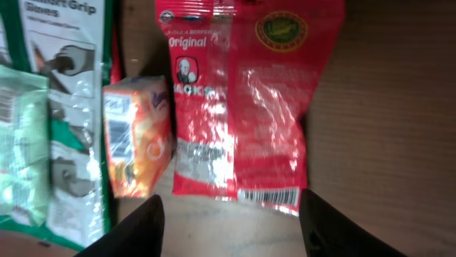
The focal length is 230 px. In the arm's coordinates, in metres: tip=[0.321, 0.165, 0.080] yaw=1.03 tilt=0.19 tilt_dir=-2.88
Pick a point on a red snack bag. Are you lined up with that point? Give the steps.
Red snack bag: pixel (251, 46)
Where the gripper would land: (238, 155)
Error right in the picture ~ 0.006 m
Error up in the picture ~ 0.067 m
Picture right, in the arm's axes = (cos(yaw), sin(yaw)) = (cos(1.03), sin(1.03)) = (0.515, 0.857)
Picture up, in the arm's axes = (-sin(yaw), cos(yaw)) = (-0.857, 0.515)
Move = error right * picture right + error up * picture up = 0.006 * (0.515, 0.857) + 0.067 * (-0.857, 0.515) = (-0.054, 0.040) m
Goal = tip + move = (0.321, 0.165) + (-0.054, 0.040) = (0.267, 0.205) m
Distance to move = sqrt((-0.054)**2 + 0.040**2) = 0.067 m
Lined up (within 0.02 m)? 0.067 >= 0.02, so no
